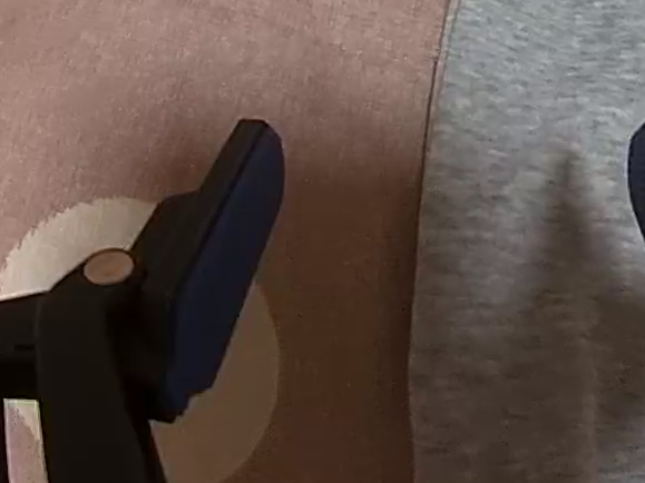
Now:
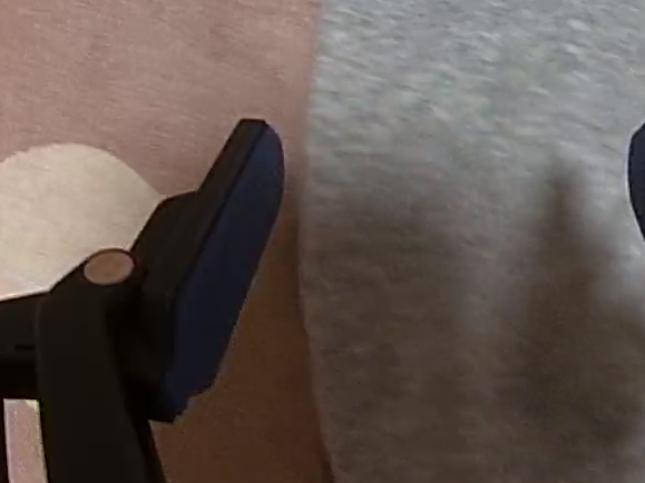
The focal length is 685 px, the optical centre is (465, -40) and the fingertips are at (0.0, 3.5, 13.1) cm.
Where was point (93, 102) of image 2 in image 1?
[171, 155]
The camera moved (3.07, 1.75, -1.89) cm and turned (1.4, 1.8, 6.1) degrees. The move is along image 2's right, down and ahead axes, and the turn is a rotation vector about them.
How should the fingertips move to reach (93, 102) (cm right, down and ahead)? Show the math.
In image 1: (171, 155)
Lens distortion: noticeable, but triangulation still works here
With the camera's turn undone = (171, 155) rotated by (-1.4, -1.8, -6.1) degrees = (167, 208)
Disparity in y = 208 − 102 = 106 px
Pixels from centre = 208 − (-40) = 248 px
Depth = (focal length × move down − pixels from centre × move ahead) ÷ disparity = (685 × 1.75 − 248 × (-1.89)) ÷ 106 = (1198.75 − (-468.72)) ÷ 106 = 1667.47 ÷ 106 = 15.7 cm
Right of the camera ≈ -9.7 cm
Down from the camera ≈ 3.8 cm
From the fingertips = (right, down, depth) − fingertips = (-9.7, 3.8, 15.7) − (0.0, 3.5, 13.1) = (-9.7, 0.3, 2.6) cm
Would closing now pinch that exact spot? no
